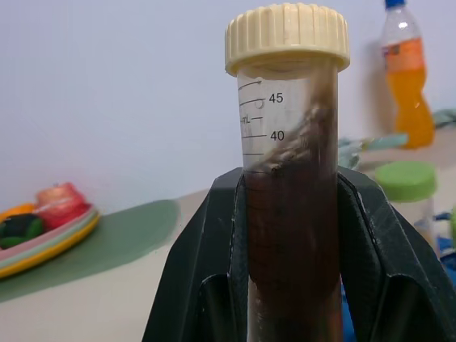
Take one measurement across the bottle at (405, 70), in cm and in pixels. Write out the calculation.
True size ≈ 6.1 cm
Edge pixels: (386, 73), (425, 68)
Size in pixels = √((425 - 386)² + (73 - 68)²) = 39 px
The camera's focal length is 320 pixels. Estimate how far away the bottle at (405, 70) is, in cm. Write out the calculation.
Depth = focal length · true size / size in pixels = 320 · 6.1 / 39 = 50.1 cm
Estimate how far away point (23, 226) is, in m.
0.456
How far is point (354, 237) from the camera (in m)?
0.070
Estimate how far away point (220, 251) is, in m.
0.061
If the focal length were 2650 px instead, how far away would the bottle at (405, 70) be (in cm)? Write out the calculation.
Depth = focal length · true size / size in pixels = 2650 · 6.1 / 39 = 414.5 cm
